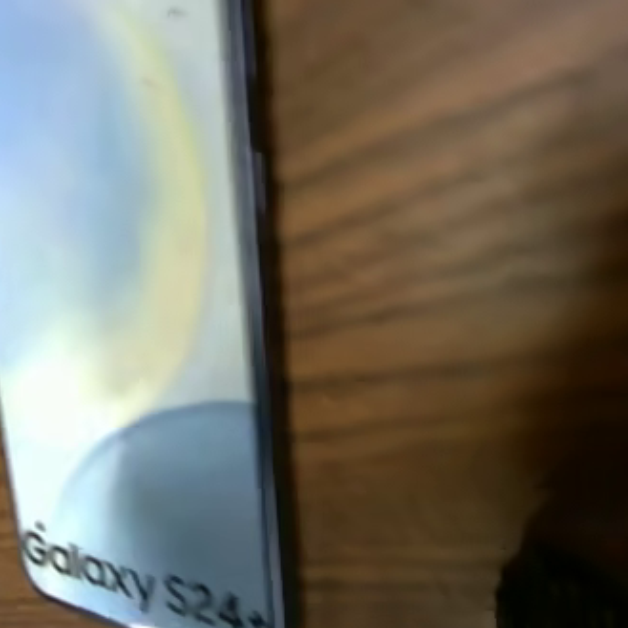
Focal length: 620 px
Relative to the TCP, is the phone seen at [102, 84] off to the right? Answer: no
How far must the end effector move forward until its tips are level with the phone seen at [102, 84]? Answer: 4.7 centimeters
